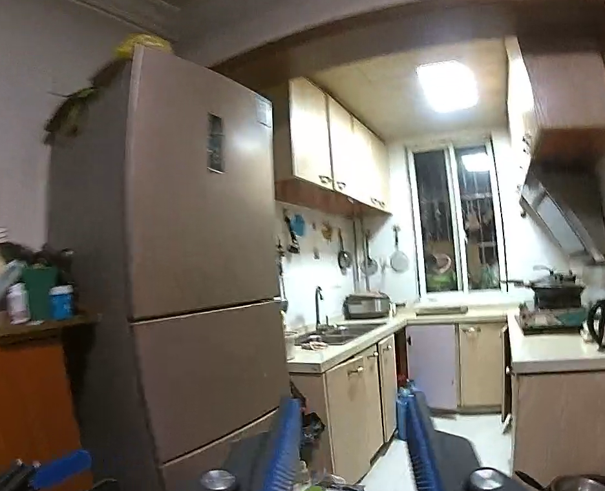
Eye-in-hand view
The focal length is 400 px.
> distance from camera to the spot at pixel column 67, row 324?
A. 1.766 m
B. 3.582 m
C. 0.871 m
C
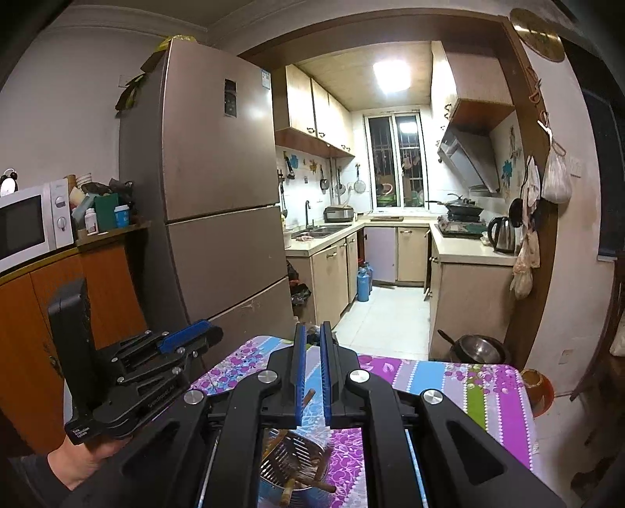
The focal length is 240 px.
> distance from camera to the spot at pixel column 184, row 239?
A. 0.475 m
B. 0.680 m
B
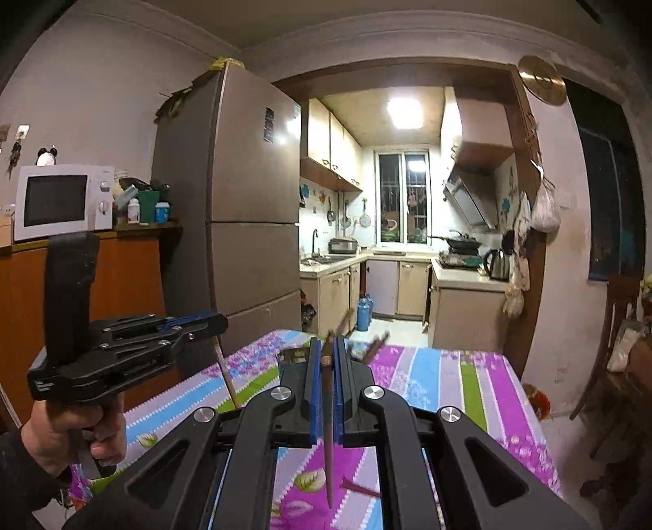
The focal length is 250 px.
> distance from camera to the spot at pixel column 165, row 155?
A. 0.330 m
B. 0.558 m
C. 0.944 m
C
